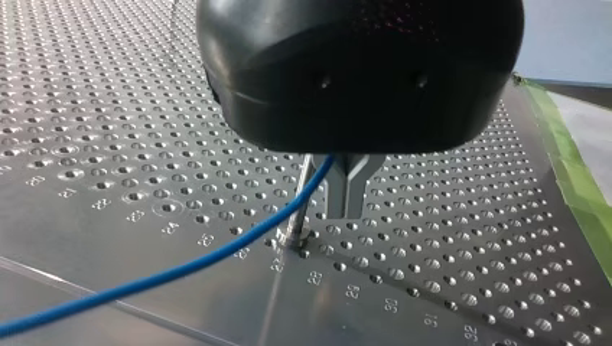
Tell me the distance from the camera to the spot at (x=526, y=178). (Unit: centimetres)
38.9cm.
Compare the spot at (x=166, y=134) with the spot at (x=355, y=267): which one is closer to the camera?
The spot at (x=355, y=267).
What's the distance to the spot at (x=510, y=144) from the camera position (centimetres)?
45.4cm.
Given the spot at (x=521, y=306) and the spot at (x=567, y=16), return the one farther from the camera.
The spot at (x=567, y=16).
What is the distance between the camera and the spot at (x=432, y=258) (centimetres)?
25.7cm.
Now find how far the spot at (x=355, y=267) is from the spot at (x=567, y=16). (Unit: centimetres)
72.0cm.
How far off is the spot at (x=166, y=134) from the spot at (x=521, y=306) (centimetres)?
25.2cm.
